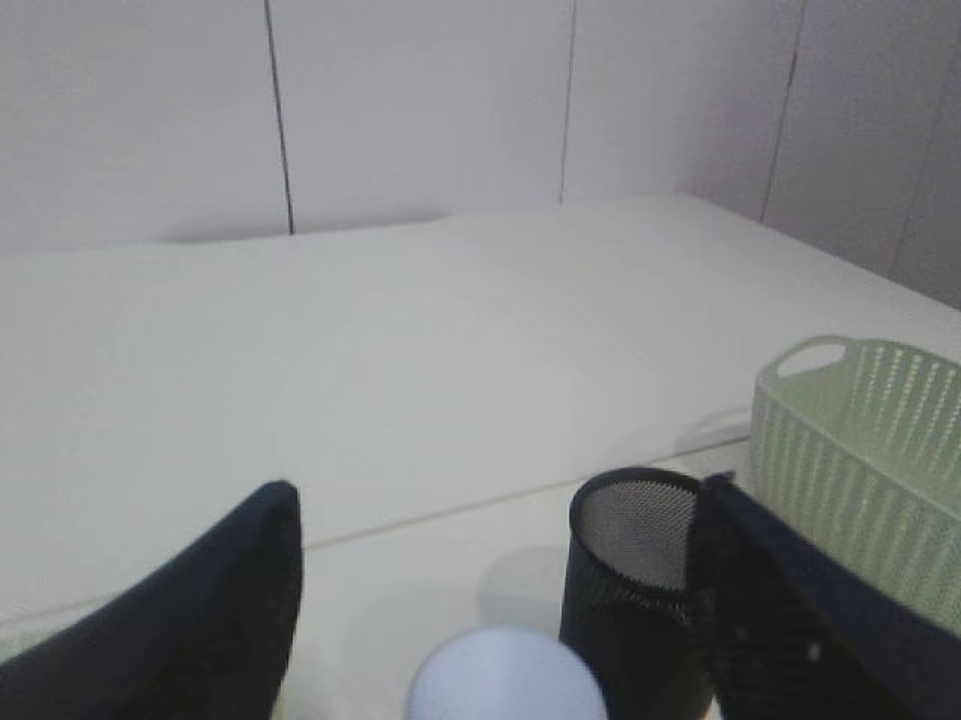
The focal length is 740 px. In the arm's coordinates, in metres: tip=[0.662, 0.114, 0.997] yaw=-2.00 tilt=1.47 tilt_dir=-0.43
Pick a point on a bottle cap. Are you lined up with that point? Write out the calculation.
Bottle cap: pixel (502, 690)
Spot straight below the gripper: (480, 697)
Offset right in the image ≈ 0.005 m
Offset up in the image ≈ 0.002 m
Image right, in the arm's axes = (cos(yaw), sin(yaw)) = (cos(-2.00), sin(-2.00)) = (-0.416, -0.909)
Image up, in the arm's axes = (-sin(yaw), cos(yaw)) = (0.909, -0.416)
Move = offset right × image right + offset up × image up = 0.005 × (-0.416, -0.909) + 0.002 × (0.909, -0.416) = (0.000, -0.005) m
New position = tip + move = (0.662, 0.114) + (0.000, -0.005) = (0.662, 0.109) m
Distance to move = √(0.000² + (-0.005)²) = 0.005 m
Lined up (within 0.02 m)? 0.005 < 0.02, so yes
